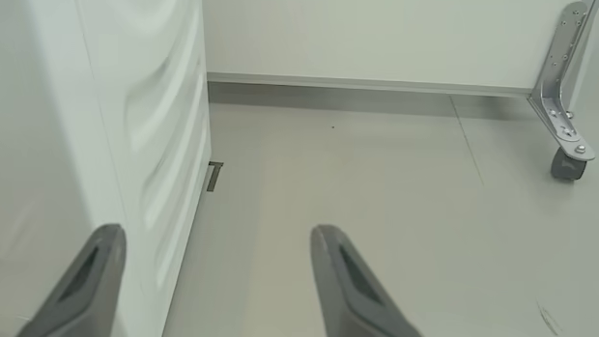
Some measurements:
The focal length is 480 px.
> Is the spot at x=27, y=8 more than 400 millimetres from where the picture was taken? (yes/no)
No.
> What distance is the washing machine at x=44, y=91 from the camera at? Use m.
0.263 metres.
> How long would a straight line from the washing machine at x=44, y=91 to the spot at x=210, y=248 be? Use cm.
45.2 centimetres.
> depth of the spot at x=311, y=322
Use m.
0.591 metres.
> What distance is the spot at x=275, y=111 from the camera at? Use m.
1.041 metres.
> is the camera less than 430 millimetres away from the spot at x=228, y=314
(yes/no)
No.
